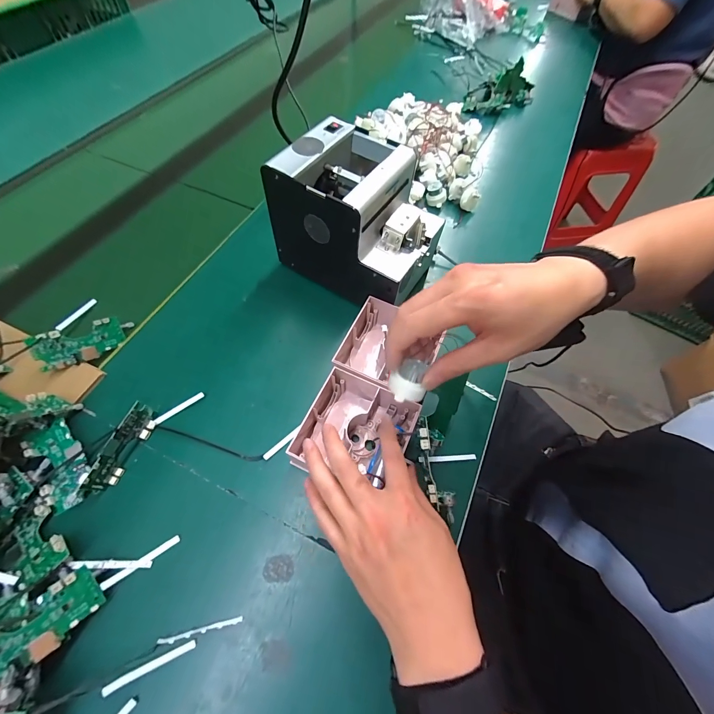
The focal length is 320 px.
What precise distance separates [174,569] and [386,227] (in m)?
0.398

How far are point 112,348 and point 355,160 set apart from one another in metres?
0.381

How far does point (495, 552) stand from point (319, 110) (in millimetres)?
1130

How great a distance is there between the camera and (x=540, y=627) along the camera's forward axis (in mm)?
365

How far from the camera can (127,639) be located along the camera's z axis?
258mm

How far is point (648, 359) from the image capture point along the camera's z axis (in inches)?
44.22

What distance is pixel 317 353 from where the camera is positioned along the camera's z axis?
40.5cm

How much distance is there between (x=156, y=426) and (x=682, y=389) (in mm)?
1580

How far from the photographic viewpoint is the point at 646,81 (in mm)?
908

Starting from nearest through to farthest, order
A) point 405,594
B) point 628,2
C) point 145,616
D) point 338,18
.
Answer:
point 405,594, point 145,616, point 628,2, point 338,18

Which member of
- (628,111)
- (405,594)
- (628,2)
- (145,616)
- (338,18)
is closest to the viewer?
(405,594)

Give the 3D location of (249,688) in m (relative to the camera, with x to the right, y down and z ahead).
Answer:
(-0.085, 0.262, 0.254)

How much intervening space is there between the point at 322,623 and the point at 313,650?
19 mm

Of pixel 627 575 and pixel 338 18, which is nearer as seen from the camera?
pixel 627 575

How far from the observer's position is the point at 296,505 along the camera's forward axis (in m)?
0.317

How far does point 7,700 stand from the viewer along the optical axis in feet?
0.717

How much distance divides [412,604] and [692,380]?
4.753 ft

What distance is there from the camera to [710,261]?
276 mm

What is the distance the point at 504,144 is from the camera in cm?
64.1

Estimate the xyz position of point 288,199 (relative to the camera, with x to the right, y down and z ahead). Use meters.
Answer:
(-0.074, -0.172, 0.350)

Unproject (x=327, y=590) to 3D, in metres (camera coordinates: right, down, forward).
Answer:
(-0.027, 0.211, 0.292)

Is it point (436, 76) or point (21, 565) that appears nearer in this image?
point (21, 565)

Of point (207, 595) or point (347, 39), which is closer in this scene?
point (207, 595)
